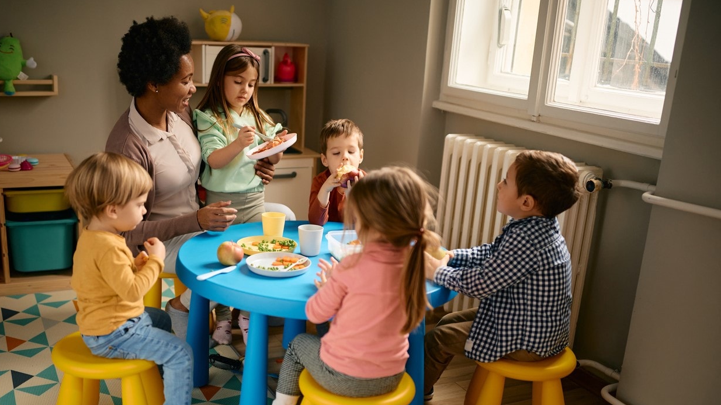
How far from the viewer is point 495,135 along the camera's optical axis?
2.86 m

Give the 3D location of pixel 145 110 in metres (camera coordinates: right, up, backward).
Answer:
(-0.78, 0.33, -2.25)

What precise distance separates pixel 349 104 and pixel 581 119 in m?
1.69

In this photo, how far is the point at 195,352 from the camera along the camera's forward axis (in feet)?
7.23

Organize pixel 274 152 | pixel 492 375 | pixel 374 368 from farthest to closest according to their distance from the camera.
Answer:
1. pixel 274 152
2. pixel 492 375
3. pixel 374 368

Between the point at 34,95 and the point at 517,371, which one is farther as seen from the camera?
the point at 34,95

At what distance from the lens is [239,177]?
8.12 ft

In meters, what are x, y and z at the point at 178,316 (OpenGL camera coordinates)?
(-0.68, -0.42, -2.33)

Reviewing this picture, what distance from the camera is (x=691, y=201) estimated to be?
1.84 metres

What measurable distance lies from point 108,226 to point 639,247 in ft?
5.79

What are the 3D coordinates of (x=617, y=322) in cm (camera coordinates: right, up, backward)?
(96, -45, -235)

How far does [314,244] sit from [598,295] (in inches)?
46.5

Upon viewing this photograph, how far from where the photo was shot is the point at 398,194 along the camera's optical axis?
57.6 inches

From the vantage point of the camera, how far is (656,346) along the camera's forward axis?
1.99 m

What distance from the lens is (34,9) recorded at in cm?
325

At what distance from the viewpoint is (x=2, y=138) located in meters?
3.28

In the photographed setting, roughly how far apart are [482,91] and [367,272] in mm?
1611

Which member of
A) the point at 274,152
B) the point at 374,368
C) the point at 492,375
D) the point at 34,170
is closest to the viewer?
the point at 374,368

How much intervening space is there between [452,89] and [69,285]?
215cm

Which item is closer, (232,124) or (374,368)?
(374,368)

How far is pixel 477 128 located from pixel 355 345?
5.53 ft

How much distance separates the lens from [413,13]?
311 cm

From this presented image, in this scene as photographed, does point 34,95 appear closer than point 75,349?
No
